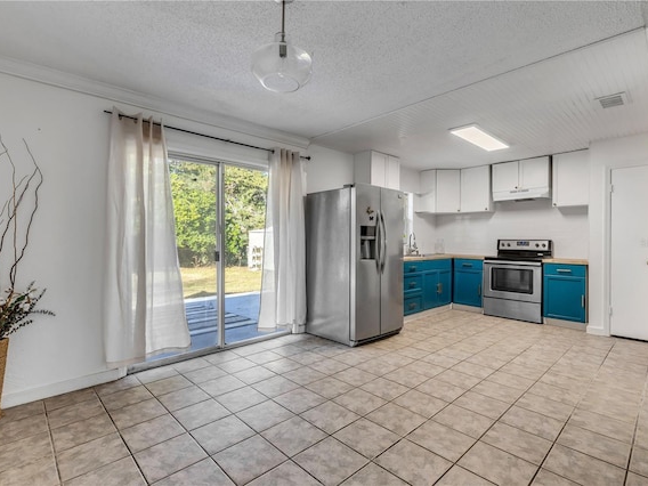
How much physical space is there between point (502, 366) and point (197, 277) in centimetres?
303

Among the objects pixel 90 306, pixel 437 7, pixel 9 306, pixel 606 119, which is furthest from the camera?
pixel 606 119

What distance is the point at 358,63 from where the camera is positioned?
2409mm

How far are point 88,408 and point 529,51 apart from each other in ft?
12.7

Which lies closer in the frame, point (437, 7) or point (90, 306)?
point (437, 7)

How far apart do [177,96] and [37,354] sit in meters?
2.32

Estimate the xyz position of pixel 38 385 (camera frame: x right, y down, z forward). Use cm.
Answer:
(-212, 105, 245)

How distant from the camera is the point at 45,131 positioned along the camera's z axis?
2.50 m

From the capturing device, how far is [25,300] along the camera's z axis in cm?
239

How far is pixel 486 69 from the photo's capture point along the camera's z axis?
2491 mm

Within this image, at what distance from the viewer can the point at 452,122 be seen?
11.7 feet

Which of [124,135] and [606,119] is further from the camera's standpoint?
[606,119]

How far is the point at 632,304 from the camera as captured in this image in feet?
13.0

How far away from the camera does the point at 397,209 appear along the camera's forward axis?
4.23 metres

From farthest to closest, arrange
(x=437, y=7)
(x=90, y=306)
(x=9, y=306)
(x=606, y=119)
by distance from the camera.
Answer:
1. (x=606, y=119)
2. (x=90, y=306)
3. (x=9, y=306)
4. (x=437, y=7)

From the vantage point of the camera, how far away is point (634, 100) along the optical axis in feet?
9.92

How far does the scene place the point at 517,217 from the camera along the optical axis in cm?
550

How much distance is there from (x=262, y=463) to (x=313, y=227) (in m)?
2.76

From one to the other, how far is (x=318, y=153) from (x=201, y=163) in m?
1.67

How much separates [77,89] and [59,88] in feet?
0.36

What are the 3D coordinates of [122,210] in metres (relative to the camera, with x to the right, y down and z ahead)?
(-1.64, -0.26, 2.71)

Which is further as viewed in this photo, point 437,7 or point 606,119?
point 606,119

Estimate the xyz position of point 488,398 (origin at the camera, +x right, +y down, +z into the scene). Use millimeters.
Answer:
(1208, 1145, 2521)
